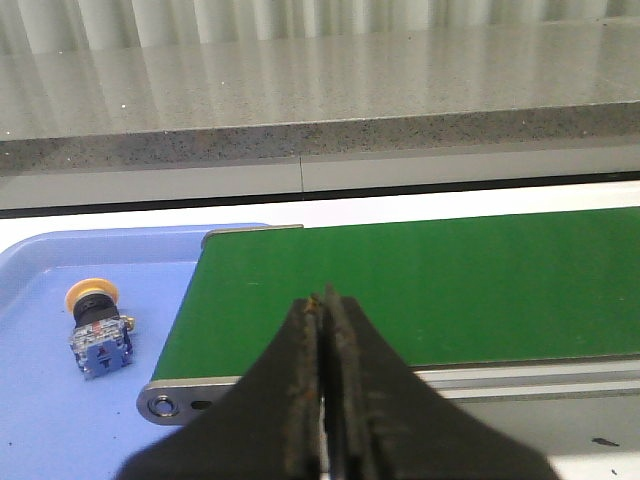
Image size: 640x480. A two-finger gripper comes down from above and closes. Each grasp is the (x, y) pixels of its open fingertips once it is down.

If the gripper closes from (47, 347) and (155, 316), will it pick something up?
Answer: No

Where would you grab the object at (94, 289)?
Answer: [[50, 337], [148, 309]]

